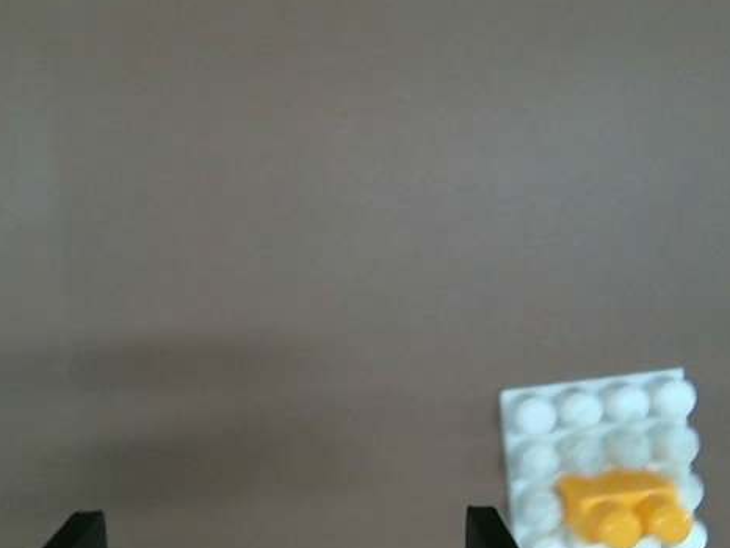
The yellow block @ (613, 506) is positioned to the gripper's right.
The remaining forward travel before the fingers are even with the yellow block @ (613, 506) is 20.1 cm.
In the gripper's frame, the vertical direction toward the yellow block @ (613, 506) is down.
